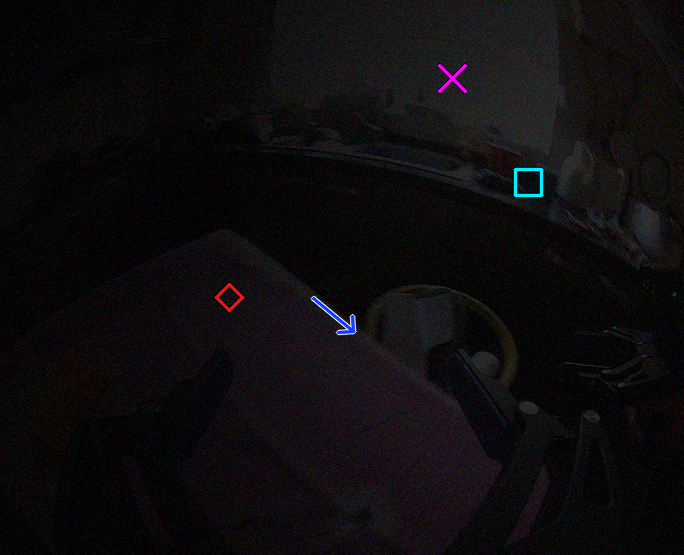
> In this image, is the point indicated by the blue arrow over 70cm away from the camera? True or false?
False
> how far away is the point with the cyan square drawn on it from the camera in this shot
75.7cm
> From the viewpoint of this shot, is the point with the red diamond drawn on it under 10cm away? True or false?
False
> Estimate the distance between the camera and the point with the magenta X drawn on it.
78.5cm
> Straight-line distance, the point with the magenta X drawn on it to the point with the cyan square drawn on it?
54.0cm
